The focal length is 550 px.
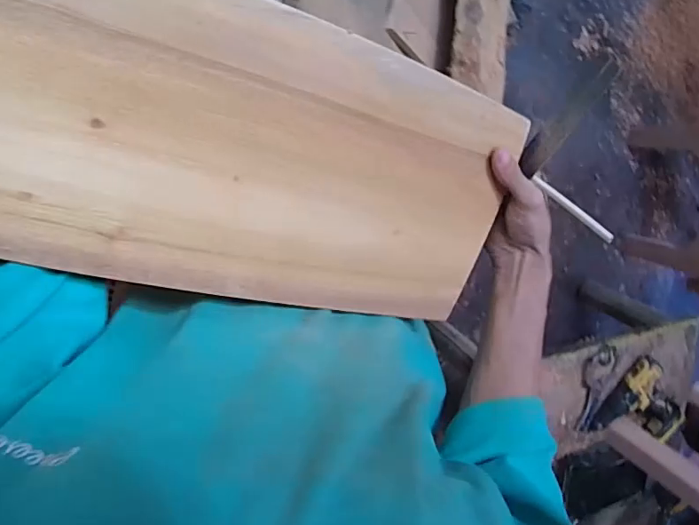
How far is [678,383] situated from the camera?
109.2 cm

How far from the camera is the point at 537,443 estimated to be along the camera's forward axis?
46.0cm

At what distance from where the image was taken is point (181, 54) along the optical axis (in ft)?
0.920

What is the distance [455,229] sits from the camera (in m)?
0.458

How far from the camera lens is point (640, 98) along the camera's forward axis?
4.869 ft

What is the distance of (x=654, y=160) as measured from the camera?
59.41 inches

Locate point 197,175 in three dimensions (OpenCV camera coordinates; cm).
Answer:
(-9.3, -5.3, 32.3)

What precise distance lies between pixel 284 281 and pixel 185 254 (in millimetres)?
81

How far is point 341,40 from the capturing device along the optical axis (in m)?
0.331

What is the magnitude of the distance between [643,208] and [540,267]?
127.4cm

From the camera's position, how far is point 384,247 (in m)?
0.426

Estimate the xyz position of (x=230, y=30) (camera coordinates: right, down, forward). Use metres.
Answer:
(-0.065, -0.133, 0.290)

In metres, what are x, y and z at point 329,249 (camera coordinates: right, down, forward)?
(-0.015, -0.010, 0.399)

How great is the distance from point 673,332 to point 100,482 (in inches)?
46.99

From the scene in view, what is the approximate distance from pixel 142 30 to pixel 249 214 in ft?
0.454

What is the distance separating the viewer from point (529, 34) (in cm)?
140.3
